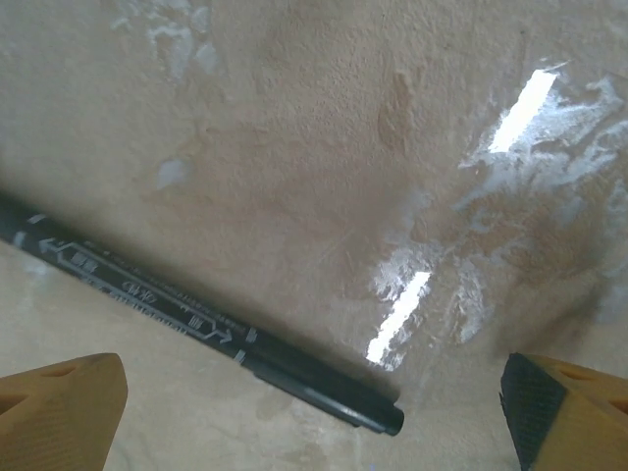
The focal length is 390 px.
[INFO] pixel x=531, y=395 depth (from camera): 3in
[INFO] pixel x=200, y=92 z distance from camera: 3in
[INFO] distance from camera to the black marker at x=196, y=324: 4in
